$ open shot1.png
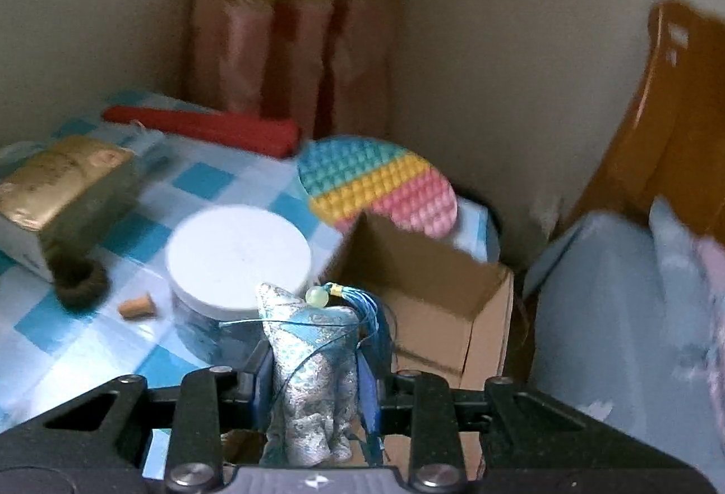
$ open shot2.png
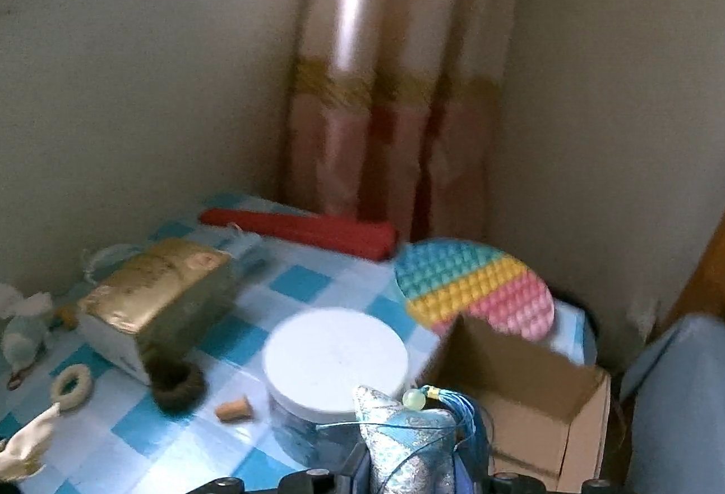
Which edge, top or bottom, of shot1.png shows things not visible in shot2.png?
bottom
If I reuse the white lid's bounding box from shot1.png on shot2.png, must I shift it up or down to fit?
down
